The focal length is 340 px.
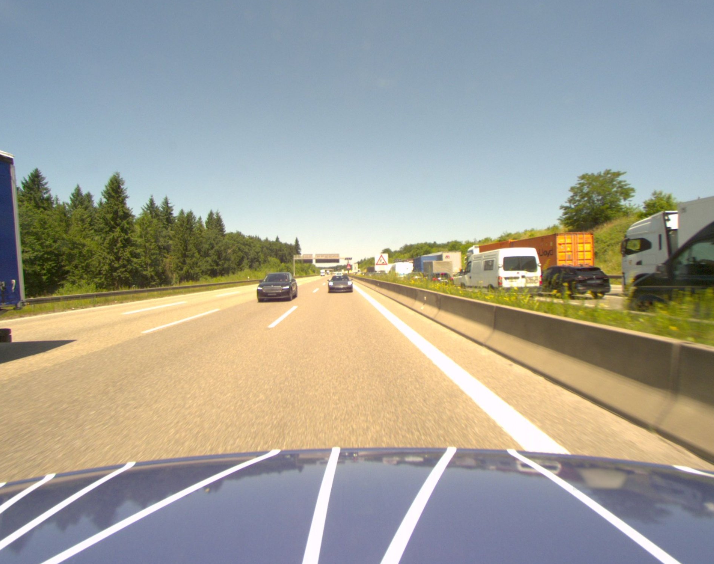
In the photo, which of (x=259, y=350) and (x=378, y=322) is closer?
(x=259, y=350)

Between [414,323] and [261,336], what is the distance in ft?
15.0

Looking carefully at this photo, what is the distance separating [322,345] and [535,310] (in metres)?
4.39

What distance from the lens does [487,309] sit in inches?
283

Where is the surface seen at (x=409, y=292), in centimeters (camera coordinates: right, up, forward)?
(215, -45, 1459)

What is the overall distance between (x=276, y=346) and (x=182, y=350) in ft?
6.91

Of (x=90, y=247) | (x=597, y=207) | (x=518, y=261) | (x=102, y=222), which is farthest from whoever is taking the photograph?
(x=102, y=222)

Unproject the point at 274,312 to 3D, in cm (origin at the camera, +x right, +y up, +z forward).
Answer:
(-351, -130, 1416)

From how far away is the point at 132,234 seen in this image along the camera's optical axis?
2844 inches

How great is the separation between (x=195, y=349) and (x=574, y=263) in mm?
23494

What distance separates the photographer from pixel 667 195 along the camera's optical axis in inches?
1442

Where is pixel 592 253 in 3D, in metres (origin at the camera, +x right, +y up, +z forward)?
(15.06, 1.84, 23.03)

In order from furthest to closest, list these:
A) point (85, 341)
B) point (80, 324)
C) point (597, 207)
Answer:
point (597, 207) → point (80, 324) → point (85, 341)

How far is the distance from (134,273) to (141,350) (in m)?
79.9

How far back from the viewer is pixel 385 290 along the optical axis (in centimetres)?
2186

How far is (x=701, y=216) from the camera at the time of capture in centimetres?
1406

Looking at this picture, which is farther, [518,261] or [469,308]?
[518,261]

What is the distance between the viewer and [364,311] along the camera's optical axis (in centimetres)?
1362

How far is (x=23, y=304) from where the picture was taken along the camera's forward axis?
6.38m

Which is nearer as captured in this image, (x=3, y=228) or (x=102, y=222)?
(x=3, y=228)

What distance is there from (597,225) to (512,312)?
4942 centimetres

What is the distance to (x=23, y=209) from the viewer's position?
256 inches

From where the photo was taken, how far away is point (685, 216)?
52.1ft
